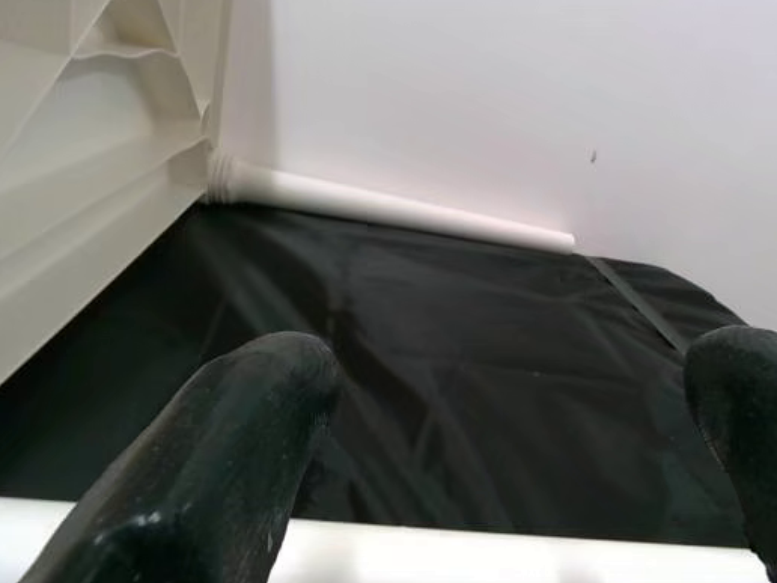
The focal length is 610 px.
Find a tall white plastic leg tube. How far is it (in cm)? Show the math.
Pixel: (238, 180)
Opposite edges: (211, 176), (516, 246)
Span in pixels = √((516 − 211)² + (246 − 176)²) = 313 px
Physical span ≈ 30.4 cm
Distance = focal length × physical span ÷ span in pixels = 610 × 30.4 ÷ 313 = 59.2 cm
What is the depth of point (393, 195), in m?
0.626
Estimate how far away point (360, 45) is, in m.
0.578
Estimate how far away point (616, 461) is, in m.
0.309
